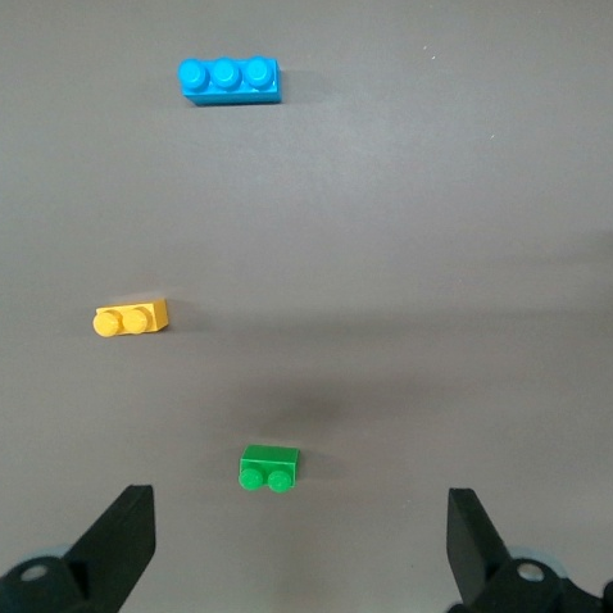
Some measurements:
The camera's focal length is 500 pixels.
Question: If the green brick seen at x=269, y=466 were nudged slightly to the left from the camera's view, would the green brick seen at x=269, y=466 and the yellow block seen at x=132, y=318 end up closer together or further apart?
Answer: closer together

Question: Scanning the photo bottom row first and moving up, which gets encountered earlier, the green brick seen at x=269, y=466 or the blue brick seen at x=221, y=81?
Answer: the green brick

Question: If this photo were turned upside down, would the yellow block seen at x=132, y=318 show up to the left or right of the green brick seen at x=269, y=466?
Answer: right

Question: Which sideways direction, right or left, would bring the gripper nearer to the blue brick seen at x=221, y=81 as the camera sees it?
Answer: left

